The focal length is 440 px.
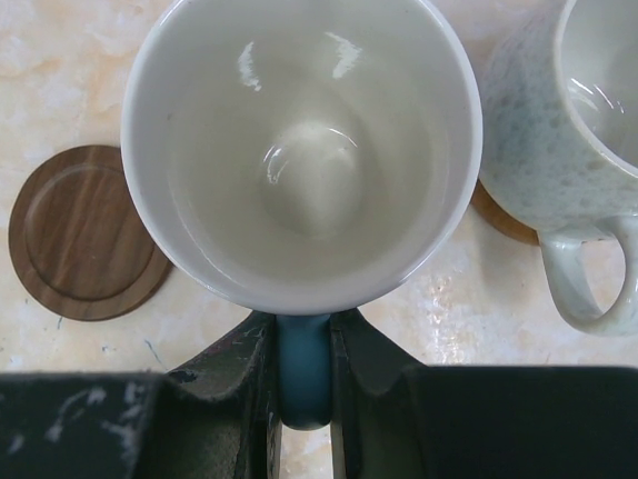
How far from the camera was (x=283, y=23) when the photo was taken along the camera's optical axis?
115 mm

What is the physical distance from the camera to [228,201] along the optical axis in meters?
0.130

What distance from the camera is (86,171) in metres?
0.223

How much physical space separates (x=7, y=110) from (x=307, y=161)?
0.190 m

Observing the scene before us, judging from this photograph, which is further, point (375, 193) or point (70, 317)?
point (70, 317)

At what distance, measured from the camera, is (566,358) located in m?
0.209

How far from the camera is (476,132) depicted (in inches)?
3.84

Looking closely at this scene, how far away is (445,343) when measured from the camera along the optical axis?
0.212 m

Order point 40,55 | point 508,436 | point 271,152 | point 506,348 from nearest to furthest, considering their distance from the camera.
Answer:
point 508,436 → point 271,152 → point 506,348 → point 40,55

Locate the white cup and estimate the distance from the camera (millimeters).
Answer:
(299, 140), 148 millimeters

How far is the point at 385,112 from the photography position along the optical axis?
12.9 centimetres

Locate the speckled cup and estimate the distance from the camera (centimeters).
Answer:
[565, 130], 12.6 centimeters

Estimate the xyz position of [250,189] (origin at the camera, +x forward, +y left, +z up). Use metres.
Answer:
(0.142, 0.022, 0.016)

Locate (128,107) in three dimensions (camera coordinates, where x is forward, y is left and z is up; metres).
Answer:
(0.098, 0.043, 0.030)

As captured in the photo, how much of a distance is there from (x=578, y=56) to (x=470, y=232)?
92 mm

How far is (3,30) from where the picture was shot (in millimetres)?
237

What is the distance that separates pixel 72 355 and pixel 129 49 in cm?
16.4

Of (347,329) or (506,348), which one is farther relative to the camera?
(506,348)

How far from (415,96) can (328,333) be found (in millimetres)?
66
